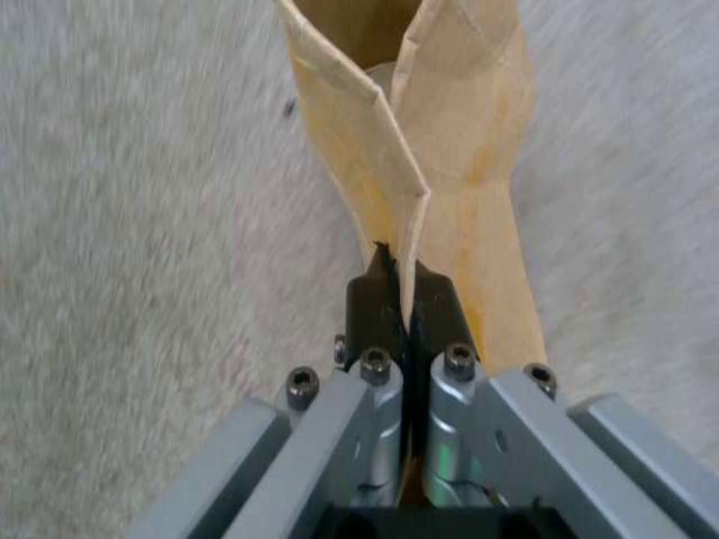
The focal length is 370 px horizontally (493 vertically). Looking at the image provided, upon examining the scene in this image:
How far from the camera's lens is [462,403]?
0.285ft

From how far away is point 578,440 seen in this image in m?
0.07

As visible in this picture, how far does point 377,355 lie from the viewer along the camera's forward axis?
9.4cm
